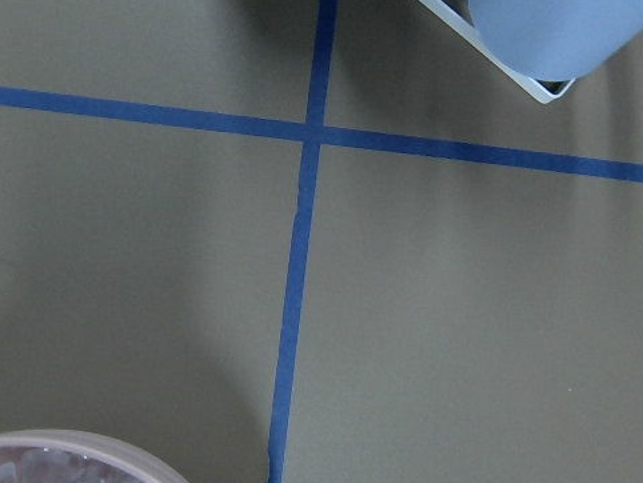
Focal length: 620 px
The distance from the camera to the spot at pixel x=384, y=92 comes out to 0.349 meters.
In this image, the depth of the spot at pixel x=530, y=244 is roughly 0.355 meters.
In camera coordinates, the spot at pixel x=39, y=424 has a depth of 0.336 meters.
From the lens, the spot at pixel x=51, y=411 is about 0.337 meters away.
